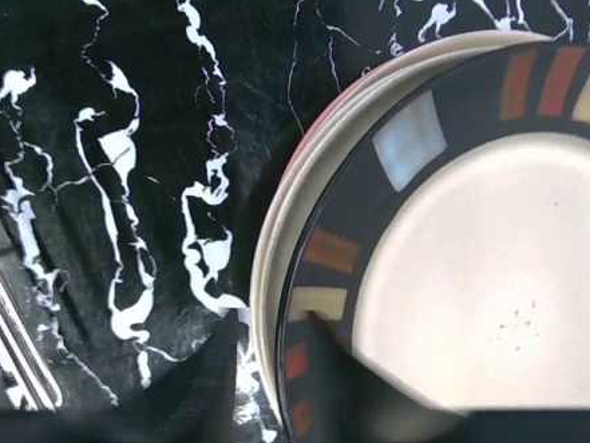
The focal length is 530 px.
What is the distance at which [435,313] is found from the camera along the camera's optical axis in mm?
212

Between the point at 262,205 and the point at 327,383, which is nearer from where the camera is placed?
the point at 327,383

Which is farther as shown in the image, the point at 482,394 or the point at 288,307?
the point at 482,394

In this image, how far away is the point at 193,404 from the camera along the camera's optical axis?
0.079m

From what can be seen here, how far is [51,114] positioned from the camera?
8.57 inches

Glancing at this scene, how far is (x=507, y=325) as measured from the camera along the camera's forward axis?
22.0 cm

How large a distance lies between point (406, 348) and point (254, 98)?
4.96 inches

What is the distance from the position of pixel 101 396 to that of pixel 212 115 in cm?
13.9

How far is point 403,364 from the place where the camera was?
0.212 m

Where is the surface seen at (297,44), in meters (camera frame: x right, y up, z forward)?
(0.001, 0.078, 0.238)

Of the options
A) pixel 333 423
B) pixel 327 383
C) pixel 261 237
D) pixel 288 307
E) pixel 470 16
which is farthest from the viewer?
pixel 470 16

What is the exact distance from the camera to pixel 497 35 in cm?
23.2

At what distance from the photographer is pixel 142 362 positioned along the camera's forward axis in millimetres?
239

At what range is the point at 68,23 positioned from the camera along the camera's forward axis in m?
0.215

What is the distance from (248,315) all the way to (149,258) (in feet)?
0.174

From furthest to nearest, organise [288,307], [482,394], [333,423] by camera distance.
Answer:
1. [482,394]
2. [288,307]
3. [333,423]

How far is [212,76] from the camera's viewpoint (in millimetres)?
231

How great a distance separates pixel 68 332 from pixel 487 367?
18.4 centimetres

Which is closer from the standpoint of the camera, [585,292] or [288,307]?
[288,307]

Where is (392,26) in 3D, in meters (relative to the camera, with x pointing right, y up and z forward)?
(0.045, 0.089, 0.247)

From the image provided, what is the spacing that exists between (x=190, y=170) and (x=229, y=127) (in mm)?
26

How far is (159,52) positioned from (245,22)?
3.9cm

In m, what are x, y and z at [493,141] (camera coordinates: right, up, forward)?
(0.075, 0.030, 0.203)
